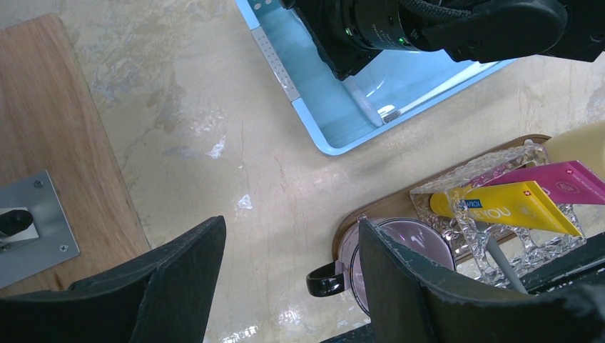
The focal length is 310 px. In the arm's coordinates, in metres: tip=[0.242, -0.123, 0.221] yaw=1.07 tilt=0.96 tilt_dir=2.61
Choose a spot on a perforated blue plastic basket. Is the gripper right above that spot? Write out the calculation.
Perforated blue plastic basket: at (349, 110)
Spot straight below the gripper: (291, 215)
Error right in the picture ≈ 0.070 m
Error up in the picture ≈ 0.127 m
Picture right, in the arm's axes = (cos(yaw), sin(yaw)) = (cos(1.07), sin(1.07)) = (0.480, 0.877)
Picture up, in the arm's axes = (-sin(yaw), cos(yaw)) = (-0.877, 0.480)
Move = error right × picture right + error up × picture up = 0.070 × (0.480, 0.877) + 0.127 × (-0.877, 0.480) = (-0.078, 0.122) m
New position = tip + move = (0.242, -0.123) + (-0.078, 0.122) = (0.164, -0.001) m
Length of the move = √((-0.078)² + 0.122²) = 0.145 m
Lined up (within 0.02 m)? 0.145 ≥ 0.02, so no
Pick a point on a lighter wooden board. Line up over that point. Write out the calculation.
Lighter wooden board: at (53, 138)
Spot straight below the gripper: (291, 215)
Error right in the picture ≈ -0.267 m
Error up in the picture ≈ 0.084 m
Picture right, in the arm's axes = (cos(yaw), sin(yaw)) = (cos(1.07), sin(1.07)) = (0.480, 0.877)
Picture up, in the arm's axes = (-sin(yaw), cos(yaw)) = (-0.877, 0.480)
Move = error right × picture right + error up × picture up = -0.267 × (0.480, 0.877) + 0.084 × (-0.877, 0.480) = (-0.202, -0.194) m
New position = tip + move = (0.242, -0.123) + (-0.202, -0.194) = (0.040, -0.317) m
Length of the move = √((-0.202)² + (-0.194)²) = 0.280 m
Already lined up (within 0.02 m)? 0.280 ≥ 0.02, so no
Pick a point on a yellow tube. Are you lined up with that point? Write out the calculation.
Yellow tube: at (515, 204)
Spot straight below the gripper: (291, 215)
Error right in the picture ≈ 0.160 m
Error up in the picture ≈ 0.011 m
Picture right, in the arm's axes = (cos(yaw), sin(yaw)) = (cos(1.07), sin(1.07)) = (0.480, 0.877)
Picture up, in the arm's axes = (-sin(yaw), cos(yaw)) = (-0.877, 0.480)
Move = error right × picture right + error up × picture up = 0.160 × (0.480, 0.877) + 0.011 × (-0.877, 0.480) = (0.067, 0.146) m
New position = tip + move = (0.242, -0.123) + (0.067, 0.146) = (0.309, 0.023) m
Length of the move = √(0.067² + 0.146²) = 0.161 m
Lined up (within 0.02 m)? 0.161 ≥ 0.02, so no
